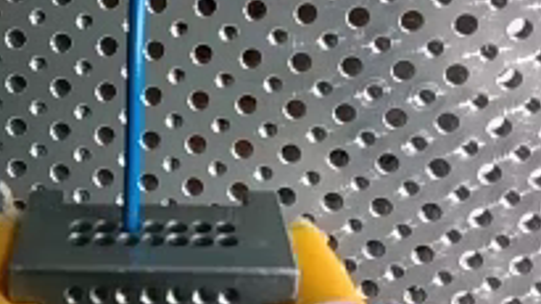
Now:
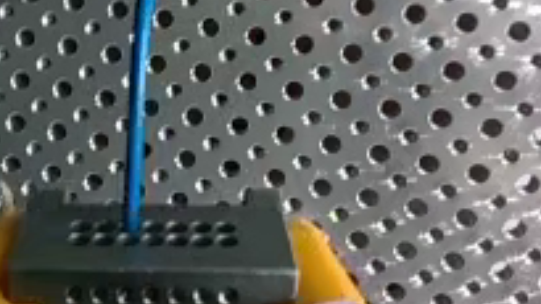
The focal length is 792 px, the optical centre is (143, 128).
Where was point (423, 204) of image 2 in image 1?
[414, 68]
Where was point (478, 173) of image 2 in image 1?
[471, 26]
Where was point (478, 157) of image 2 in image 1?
[469, 8]
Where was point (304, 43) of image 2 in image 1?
out of view
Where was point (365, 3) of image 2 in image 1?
out of view
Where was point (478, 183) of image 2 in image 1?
[472, 37]
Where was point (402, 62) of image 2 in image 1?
out of view
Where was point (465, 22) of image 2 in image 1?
out of view
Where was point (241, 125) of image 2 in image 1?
[212, 8]
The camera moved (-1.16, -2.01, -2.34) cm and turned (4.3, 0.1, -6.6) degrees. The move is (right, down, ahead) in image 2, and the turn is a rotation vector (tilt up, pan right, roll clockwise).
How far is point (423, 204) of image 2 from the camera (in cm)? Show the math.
Match in image 1: (414, 68)
Lens distortion: small
Corrected for the turn = (414, 68) rotated by (-4.3, -0.1, 6.6) degrees = (414, 159)
Shift in y = 159 - 204 = -45 px
Pixels from centre = 159 - 128 = 31 px
Depth = (focal length · move down - pixels from centre · move ahead) / shift = (792 · (-2.01) - 31 · (-2.34)) / (-45) = (-1591.92 - (-72.54)) / (-45) = -1519.38 / (-45) = 33.8 cm
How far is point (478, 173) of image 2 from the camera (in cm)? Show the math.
Match in image 1: (471, 26)
Lens distortion: small
Corrected for the turn = (471, 26) rotated by (-4.3, -0.1, 6.6) degrees = (474, 124)
Shift in y = 124 - 173 = -49 px
Pixels from centre = 124 - 128 = -4 px
Depth = (focal length · move down - pixels from centre · move ahead) / shift = (792 · (-2.01) - (-4) · (-2.34)) / (-49) = (-1591.92 - 9.36) / (-49) = -1601.28 / (-49) = 32.7 cm
